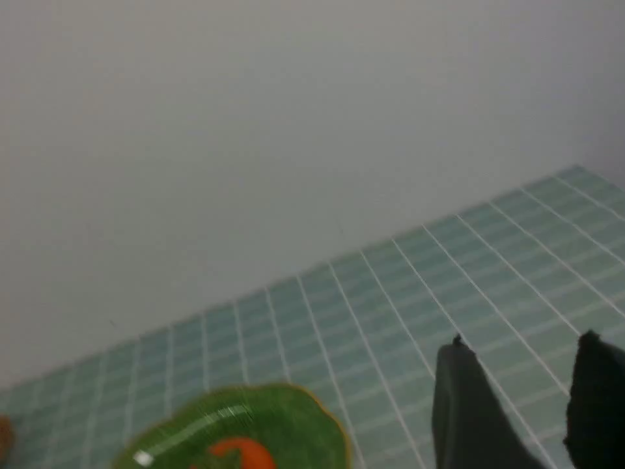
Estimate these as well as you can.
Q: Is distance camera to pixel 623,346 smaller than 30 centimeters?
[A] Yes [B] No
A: [B]
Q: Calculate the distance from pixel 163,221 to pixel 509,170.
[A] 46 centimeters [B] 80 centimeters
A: [A]
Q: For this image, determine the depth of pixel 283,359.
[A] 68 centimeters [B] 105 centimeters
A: [A]
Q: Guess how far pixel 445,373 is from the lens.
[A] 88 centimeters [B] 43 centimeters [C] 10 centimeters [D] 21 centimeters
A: [C]
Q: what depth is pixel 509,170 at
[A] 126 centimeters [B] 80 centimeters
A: [B]
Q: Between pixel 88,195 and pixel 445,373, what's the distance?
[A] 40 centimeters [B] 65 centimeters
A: [B]
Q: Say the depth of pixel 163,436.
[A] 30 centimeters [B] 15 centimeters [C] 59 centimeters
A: [C]
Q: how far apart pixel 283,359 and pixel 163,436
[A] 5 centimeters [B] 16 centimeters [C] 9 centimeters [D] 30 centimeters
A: [B]
